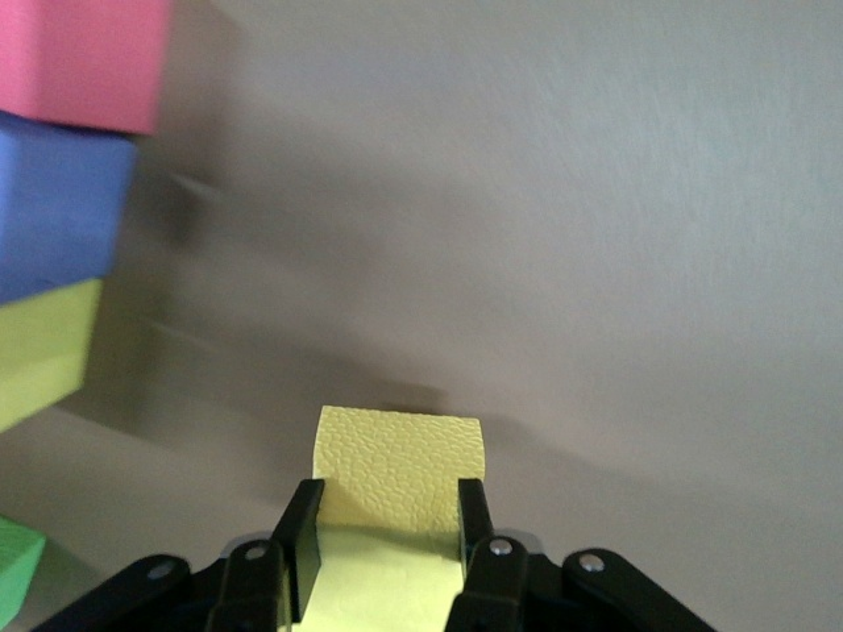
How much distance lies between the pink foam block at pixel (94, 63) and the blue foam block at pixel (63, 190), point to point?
45 mm
